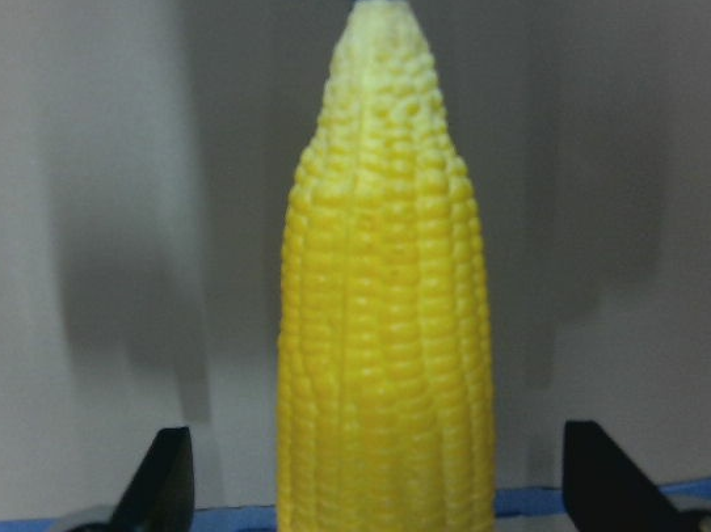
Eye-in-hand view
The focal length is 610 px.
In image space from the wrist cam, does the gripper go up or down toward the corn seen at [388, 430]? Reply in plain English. Camera frame says up.
